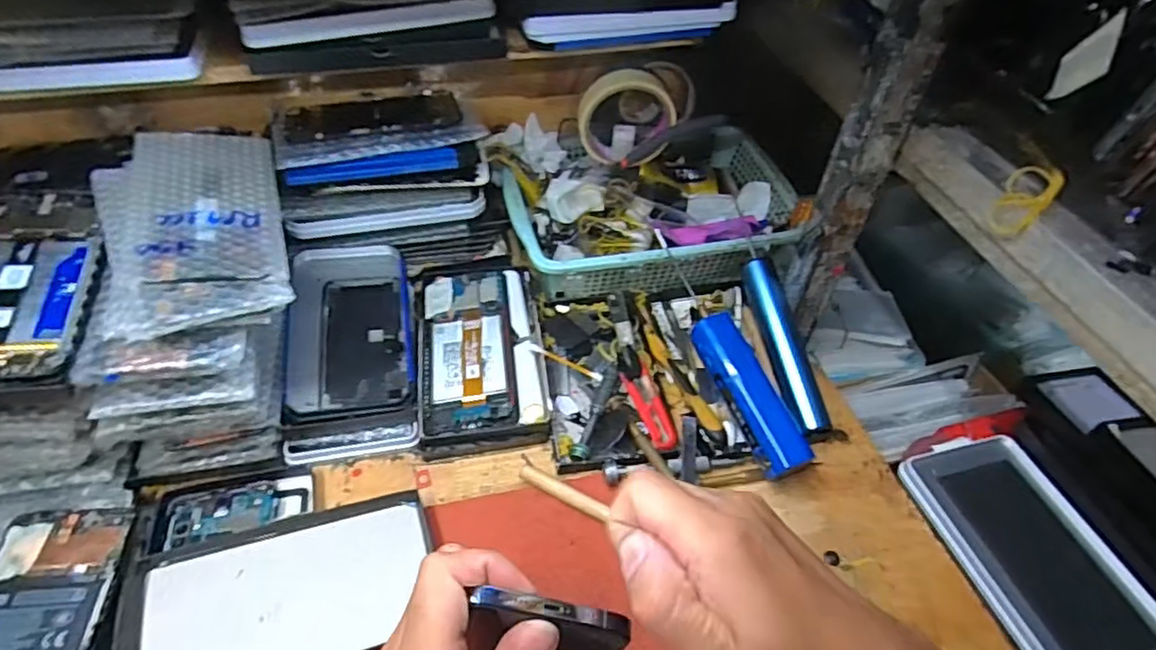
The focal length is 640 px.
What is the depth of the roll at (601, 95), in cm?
62.0
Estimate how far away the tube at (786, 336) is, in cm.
54.5
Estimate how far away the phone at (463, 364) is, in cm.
54.0
